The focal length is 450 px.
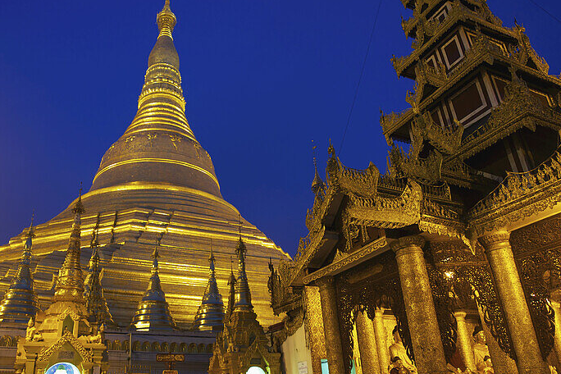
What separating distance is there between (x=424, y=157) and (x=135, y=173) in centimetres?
3479

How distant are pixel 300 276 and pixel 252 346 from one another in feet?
16.4

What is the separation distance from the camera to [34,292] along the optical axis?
24.6 meters

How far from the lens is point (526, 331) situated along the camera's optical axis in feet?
30.1

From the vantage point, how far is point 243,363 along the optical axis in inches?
647

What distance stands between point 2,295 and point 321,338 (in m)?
22.9

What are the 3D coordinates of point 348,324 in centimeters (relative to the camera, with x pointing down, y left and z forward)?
(377, -180, 1238)

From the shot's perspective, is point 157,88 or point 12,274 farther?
point 157,88

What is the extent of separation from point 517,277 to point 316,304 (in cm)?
583

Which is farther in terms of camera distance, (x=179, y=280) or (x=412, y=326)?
(x=179, y=280)

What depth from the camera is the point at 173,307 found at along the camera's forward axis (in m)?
28.3

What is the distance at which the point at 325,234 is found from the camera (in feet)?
41.4

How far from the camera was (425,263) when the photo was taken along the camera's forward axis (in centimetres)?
1058

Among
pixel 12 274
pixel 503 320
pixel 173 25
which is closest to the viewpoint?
pixel 503 320

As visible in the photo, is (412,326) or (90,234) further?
(90,234)

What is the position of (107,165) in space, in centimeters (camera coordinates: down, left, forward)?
(-227, 1824, 4525)

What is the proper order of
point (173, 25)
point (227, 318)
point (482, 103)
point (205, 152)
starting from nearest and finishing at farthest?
point (482, 103), point (227, 318), point (205, 152), point (173, 25)

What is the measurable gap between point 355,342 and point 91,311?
14.3 meters

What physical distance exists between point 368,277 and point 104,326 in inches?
683

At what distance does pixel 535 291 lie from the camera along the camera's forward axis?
959 centimetres

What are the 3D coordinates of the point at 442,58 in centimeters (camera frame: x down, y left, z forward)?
(-455, -567, 1699)

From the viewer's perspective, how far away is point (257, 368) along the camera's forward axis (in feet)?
56.1

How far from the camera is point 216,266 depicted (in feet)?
111
